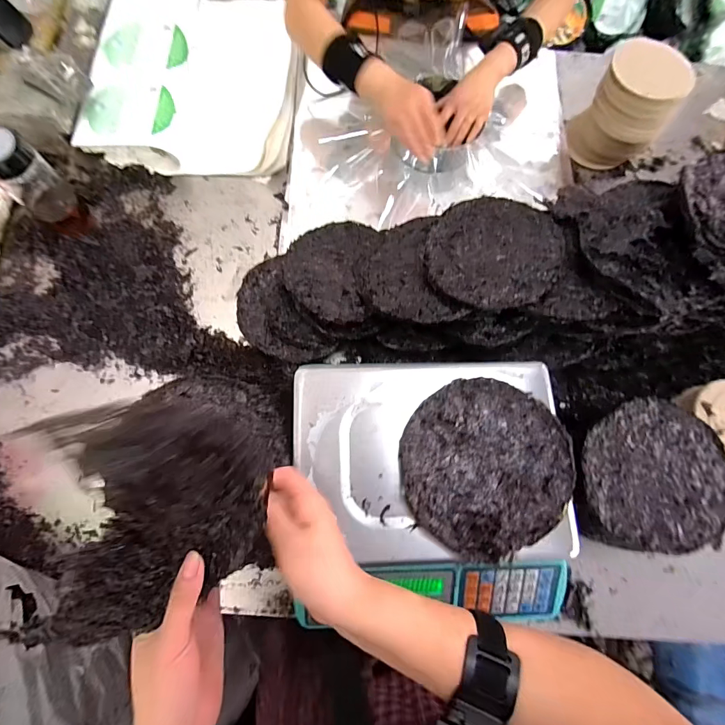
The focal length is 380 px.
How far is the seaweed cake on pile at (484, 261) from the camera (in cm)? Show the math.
Edges: (423, 256), (563, 256)
Physical size ≈ 20.8 cm
Size in the image = 563 - 423 = 140 px
Distance = focal length × physical size / size in the image = 380 × 20.8 / 140 = 56.5 cm
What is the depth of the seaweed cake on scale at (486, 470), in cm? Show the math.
Edges: (486, 378), (486, 562)
Physical size ≈ 21.7 cm
Size in the image = 562 - 378 = 184 px
Distance = focal length × physical size / size in the image = 380 × 21.7 / 184 = 44.8 cm
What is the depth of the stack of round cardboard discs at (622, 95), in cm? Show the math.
Edges: (667, 44), (591, 169)
Physical size ≈ 27.9 cm
Size in the image = √((667 - 591)² + (169 - 44)²) = 146 px
Distance = focal length × physical size / size in the image = 380 × 27.9 / 146 = 72.6 cm
